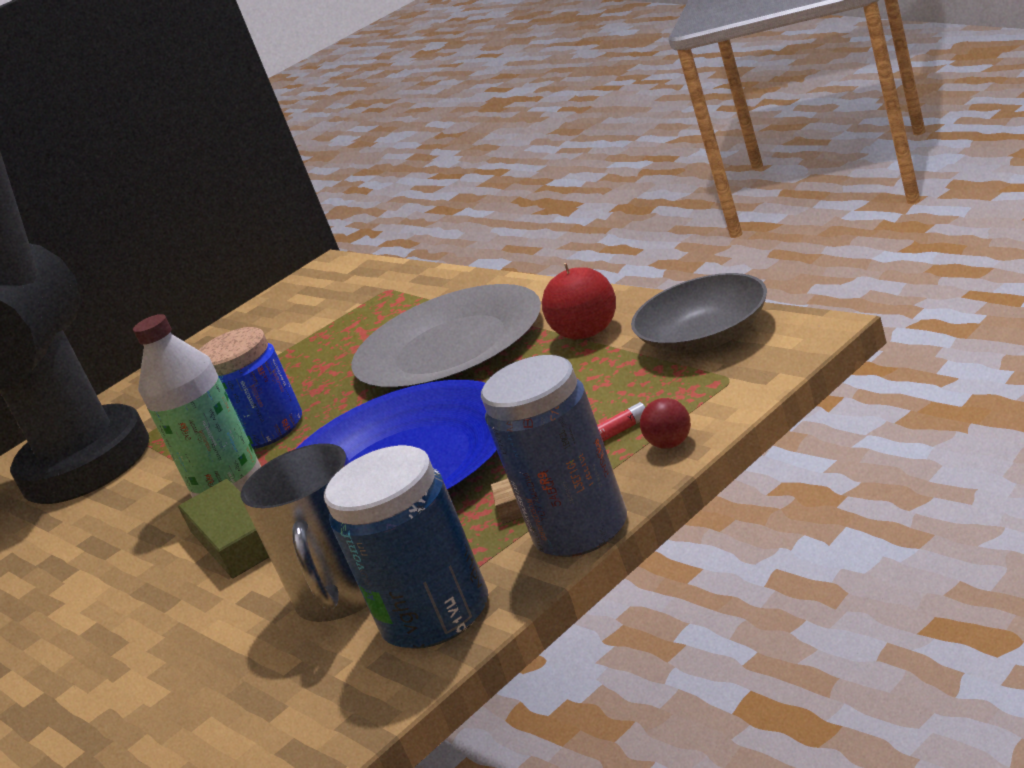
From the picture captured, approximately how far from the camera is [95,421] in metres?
1.46

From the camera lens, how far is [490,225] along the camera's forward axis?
377.4cm

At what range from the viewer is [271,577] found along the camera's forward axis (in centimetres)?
118.9

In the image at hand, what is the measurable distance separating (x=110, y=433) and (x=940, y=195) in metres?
2.09

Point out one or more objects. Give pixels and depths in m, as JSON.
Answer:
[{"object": "jar", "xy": [406, 547], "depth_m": 0.990}, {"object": "ball", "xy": [665, 423], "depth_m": 1.138}]

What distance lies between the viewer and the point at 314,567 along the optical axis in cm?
104.3

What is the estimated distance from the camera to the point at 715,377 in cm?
123.8

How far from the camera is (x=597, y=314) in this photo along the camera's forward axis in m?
1.35

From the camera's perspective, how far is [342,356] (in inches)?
60.55

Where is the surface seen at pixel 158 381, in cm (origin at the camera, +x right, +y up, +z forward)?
(-30.7, 0.2, 128.1)

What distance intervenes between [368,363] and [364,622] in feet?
1.40

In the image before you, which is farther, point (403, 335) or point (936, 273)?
point (936, 273)

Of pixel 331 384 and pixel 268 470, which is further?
pixel 331 384

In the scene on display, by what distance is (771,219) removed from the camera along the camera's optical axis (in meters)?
3.23

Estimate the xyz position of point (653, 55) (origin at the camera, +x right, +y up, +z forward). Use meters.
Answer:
(0.444, 1.031, 4.638)

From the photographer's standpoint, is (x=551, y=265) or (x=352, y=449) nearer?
(x=352, y=449)

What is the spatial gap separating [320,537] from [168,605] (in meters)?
0.20

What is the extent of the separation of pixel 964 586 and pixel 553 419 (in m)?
1.14
